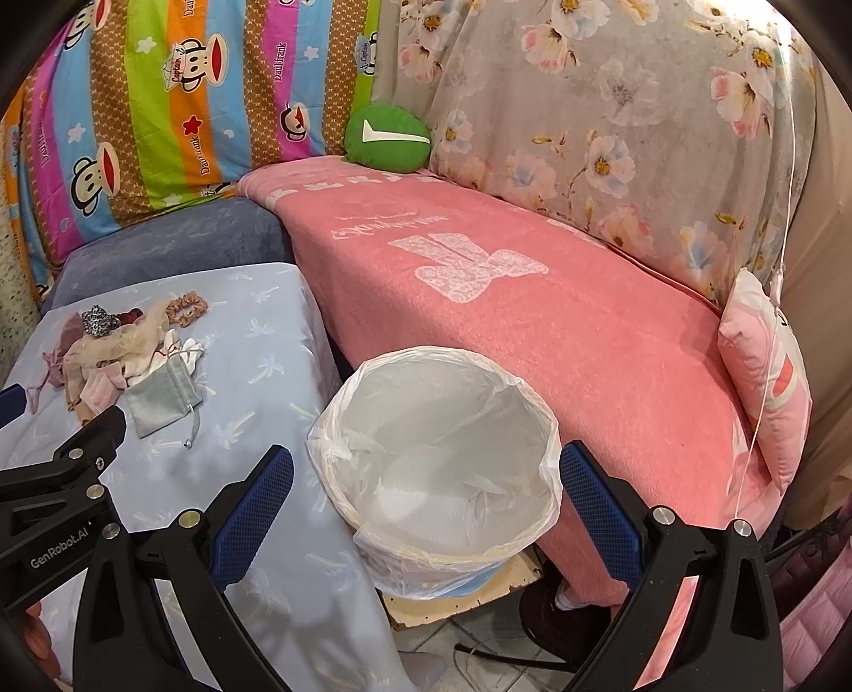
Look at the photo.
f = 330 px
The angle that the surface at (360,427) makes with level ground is 85°.
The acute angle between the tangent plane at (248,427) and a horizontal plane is 0°.
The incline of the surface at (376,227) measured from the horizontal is 2°.
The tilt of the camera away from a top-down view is 51°.
